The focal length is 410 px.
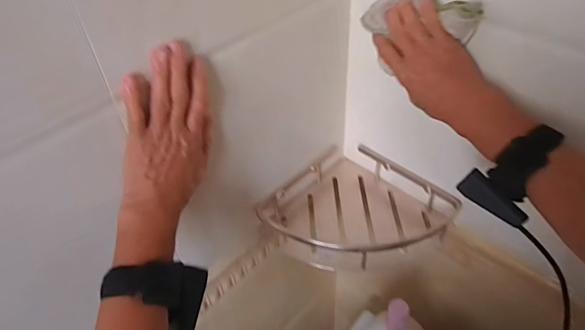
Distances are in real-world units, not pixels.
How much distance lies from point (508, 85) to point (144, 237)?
41.5 centimetres

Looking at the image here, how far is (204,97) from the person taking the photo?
0.41 meters

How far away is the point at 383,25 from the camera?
0.49 meters

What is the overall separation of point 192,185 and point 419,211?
389mm

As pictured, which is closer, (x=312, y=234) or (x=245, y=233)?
(x=312, y=234)

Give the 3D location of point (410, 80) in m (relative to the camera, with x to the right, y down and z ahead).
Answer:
(0.133, -0.096, 0.468)

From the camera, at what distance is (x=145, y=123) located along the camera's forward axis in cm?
38.0

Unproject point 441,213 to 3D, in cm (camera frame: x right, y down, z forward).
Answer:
(22.8, 7.5, 63.2)

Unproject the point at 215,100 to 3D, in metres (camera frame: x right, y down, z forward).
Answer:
(-0.085, -0.070, 0.454)

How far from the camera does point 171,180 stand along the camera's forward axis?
403 mm

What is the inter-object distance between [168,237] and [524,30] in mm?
419

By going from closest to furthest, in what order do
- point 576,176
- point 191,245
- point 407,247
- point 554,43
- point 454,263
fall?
1. point 576,176
2. point 554,43
3. point 407,247
4. point 454,263
5. point 191,245

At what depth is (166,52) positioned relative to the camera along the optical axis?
37.1 centimetres

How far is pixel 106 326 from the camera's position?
0.33 m

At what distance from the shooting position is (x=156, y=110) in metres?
0.38

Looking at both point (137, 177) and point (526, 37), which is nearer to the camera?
point (137, 177)

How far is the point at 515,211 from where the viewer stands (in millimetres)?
415

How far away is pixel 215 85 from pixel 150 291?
21.6cm

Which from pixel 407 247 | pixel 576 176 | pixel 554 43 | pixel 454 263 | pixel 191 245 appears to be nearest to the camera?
pixel 576 176

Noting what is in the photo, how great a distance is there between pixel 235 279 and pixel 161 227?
29.7 centimetres

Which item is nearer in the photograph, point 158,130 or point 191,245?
point 158,130

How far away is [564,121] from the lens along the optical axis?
433 millimetres

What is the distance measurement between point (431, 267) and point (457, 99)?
0.41 meters
